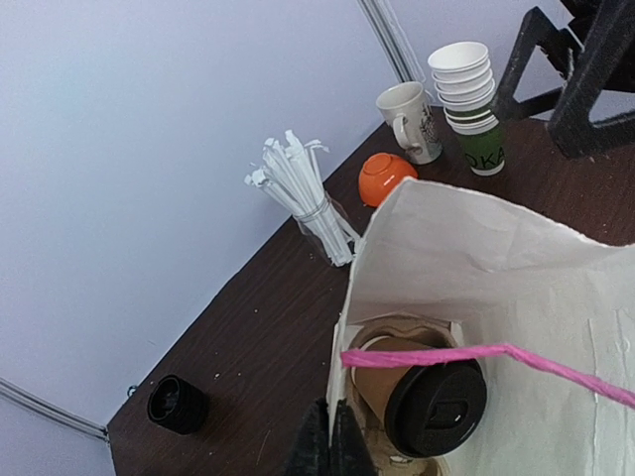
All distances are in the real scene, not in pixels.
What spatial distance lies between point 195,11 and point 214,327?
61.0 centimetres

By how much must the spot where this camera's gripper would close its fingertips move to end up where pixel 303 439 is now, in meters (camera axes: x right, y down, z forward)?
(-0.007, -0.006, -0.023)

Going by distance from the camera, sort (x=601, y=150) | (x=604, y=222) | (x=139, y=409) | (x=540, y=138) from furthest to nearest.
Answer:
(x=139, y=409) > (x=540, y=138) > (x=604, y=222) > (x=601, y=150)

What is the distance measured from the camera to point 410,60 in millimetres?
725

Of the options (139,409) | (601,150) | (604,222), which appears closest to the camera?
(601,150)

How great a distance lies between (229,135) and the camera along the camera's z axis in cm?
60.6

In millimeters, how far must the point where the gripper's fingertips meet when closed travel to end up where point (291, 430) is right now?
372

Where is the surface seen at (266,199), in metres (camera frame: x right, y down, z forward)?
(-0.129, -0.102, 0.699)

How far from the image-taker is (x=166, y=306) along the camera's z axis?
646 mm

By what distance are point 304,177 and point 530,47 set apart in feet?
1.107

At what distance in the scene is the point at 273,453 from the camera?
0.393m

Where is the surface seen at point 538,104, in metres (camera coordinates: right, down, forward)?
(0.129, -0.088, 0.163)

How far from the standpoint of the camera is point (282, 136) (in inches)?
26.34

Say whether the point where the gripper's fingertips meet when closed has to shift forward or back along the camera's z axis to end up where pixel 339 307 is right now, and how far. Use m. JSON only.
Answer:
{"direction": "forward", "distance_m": 0.407}

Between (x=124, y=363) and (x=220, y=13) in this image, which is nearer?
(x=220, y=13)

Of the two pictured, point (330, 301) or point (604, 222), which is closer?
point (604, 222)

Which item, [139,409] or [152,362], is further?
[152,362]

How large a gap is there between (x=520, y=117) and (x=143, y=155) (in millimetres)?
581

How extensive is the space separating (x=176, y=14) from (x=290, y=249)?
1.662 ft

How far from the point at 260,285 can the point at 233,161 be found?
0.250 m

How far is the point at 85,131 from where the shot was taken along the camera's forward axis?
45.0 cm

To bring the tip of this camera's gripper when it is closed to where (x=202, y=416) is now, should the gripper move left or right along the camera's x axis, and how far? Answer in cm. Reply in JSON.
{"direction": "left", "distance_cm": 20.7}

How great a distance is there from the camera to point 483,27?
1.658 feet

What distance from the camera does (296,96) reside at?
0.651 meters

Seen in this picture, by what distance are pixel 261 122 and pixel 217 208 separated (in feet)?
0.640

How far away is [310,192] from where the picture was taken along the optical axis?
18.05 inches

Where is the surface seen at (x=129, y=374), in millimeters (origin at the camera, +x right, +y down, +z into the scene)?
(-455, 292, 640)
